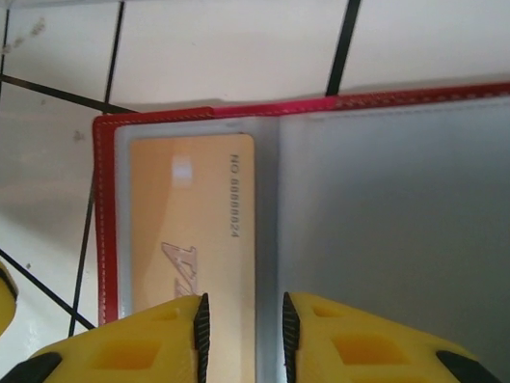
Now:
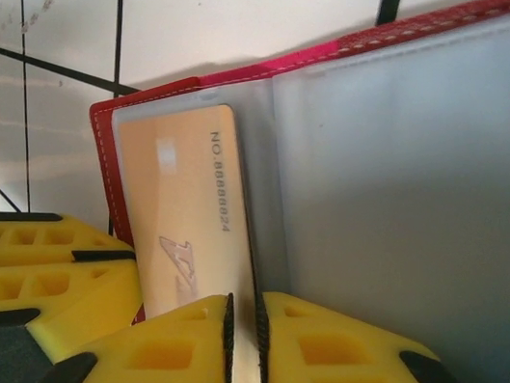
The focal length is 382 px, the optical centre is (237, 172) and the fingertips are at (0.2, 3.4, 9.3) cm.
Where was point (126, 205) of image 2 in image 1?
[118, 211]
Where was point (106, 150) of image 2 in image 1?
[103, 158]
